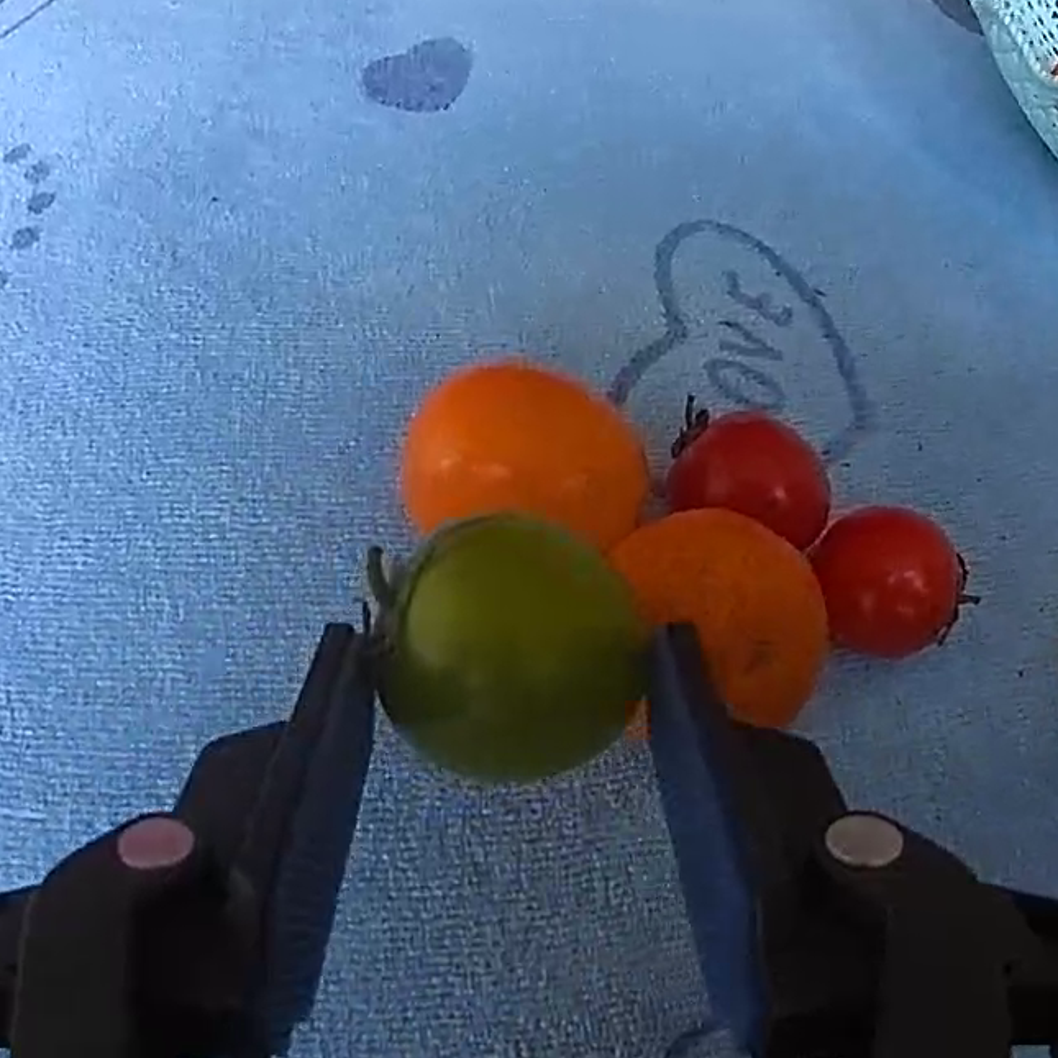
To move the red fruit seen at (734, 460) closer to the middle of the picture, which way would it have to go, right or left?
left
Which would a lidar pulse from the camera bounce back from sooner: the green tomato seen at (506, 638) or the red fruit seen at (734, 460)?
the green tomato
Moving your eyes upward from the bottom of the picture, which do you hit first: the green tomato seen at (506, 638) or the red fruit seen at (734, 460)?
the green tomato
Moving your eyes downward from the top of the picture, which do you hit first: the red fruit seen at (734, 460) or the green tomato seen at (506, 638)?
the red fruit
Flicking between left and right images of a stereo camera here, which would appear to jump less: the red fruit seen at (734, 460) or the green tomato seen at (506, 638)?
the red fruit
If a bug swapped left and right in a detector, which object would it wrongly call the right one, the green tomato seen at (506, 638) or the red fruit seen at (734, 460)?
the green tomato
